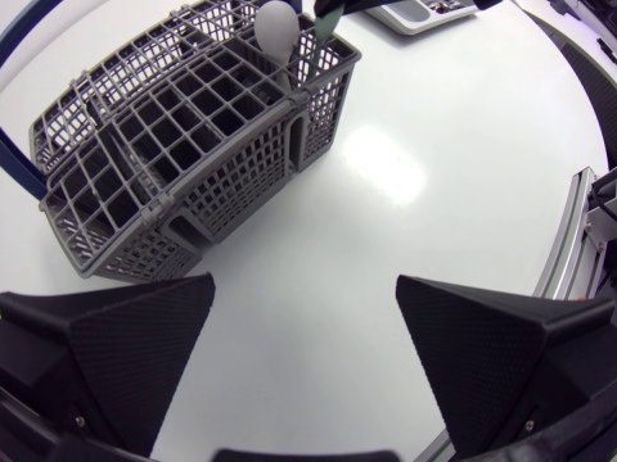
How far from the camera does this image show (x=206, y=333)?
22.6 cm

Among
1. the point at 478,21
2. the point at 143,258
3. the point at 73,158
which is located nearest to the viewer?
the point at 73,158

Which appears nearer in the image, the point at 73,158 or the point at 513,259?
the point at 73,158

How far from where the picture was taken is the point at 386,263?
0.828ft

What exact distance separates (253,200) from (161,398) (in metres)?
0.18

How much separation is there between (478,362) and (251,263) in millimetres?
207

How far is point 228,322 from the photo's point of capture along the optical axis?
0.23 m

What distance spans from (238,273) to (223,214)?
59 mm

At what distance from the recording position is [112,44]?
31.2 cm

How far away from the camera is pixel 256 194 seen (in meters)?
0.23

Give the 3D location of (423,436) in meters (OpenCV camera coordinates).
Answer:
(0.108, 0.198, 0.210)

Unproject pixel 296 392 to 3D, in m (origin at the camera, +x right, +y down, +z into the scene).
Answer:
(-0.010, 0.136, 0.218)

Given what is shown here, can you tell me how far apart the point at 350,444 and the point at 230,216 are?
0.23 meters

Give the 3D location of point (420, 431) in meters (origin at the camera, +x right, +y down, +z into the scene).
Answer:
(0.105, 0.191, 0.211)

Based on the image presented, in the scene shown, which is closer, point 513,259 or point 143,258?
point 143,258

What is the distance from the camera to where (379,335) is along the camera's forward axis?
0.23 meters

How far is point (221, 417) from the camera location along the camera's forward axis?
0.677 ft

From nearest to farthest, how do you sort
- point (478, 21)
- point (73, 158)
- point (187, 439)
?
1. point (73, 158)
2. point (187, 439)
3. point (478, 21)

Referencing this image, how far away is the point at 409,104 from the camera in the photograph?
0.994 ft

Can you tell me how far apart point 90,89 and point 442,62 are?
422mm

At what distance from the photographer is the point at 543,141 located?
31.2 centimetres

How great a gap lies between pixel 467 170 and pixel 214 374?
0.33 metres

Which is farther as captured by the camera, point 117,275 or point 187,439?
point 187,439
